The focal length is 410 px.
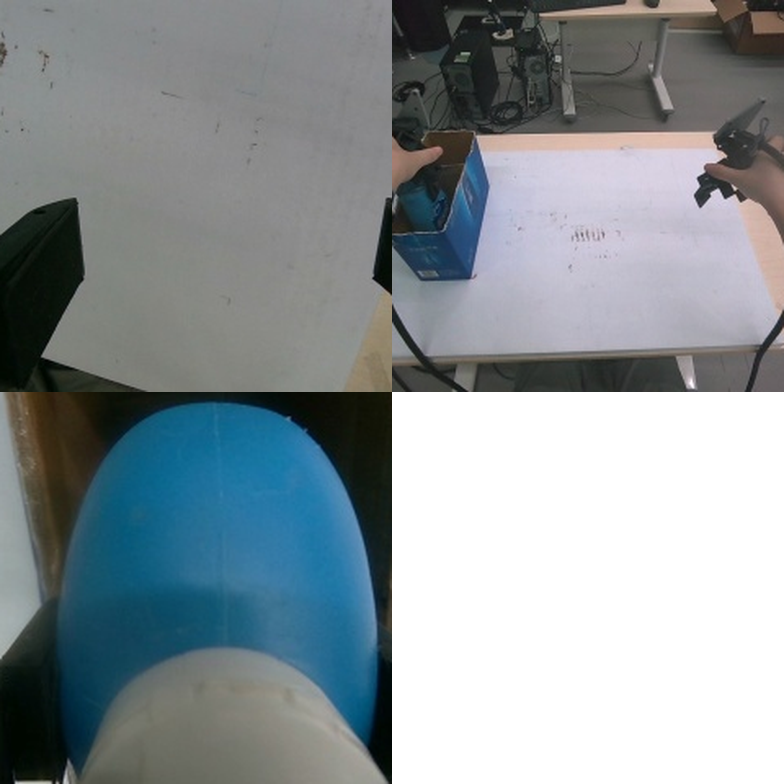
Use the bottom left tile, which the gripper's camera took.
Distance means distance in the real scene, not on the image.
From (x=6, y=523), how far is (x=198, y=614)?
0.249 meters

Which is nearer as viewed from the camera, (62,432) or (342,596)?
(342,596)

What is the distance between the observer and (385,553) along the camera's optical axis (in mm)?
114

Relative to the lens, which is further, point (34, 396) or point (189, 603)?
point (34, 396)

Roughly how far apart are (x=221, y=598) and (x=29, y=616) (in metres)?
0.259

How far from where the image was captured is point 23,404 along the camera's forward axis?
0.316 ft

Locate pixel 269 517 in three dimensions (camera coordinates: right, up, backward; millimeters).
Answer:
(13, 13, -75)

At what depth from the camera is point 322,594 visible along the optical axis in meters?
0.075

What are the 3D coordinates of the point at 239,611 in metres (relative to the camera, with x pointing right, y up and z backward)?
(0.007, -0.004, -0.070)

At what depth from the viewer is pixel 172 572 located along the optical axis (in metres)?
0.070

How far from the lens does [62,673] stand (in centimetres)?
7.6

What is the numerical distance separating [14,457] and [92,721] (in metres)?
0.241

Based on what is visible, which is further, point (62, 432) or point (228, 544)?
point (62, 432)

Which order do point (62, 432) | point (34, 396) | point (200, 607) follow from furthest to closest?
point (62, 432) → point (34, 396) → point (200, 607)

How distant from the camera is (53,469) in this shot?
4.41 inches

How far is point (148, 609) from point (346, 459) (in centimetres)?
10.0

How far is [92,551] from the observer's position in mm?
75

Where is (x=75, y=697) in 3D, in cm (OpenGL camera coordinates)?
(-2.3, -2.1, -7.4)

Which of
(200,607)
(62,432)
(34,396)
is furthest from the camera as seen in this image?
(62,432)

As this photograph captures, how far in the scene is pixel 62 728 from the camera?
7.7cm

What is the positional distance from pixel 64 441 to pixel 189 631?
0.089 meters

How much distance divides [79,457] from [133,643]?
9.4 cm

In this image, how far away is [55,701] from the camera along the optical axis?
2.94 inches
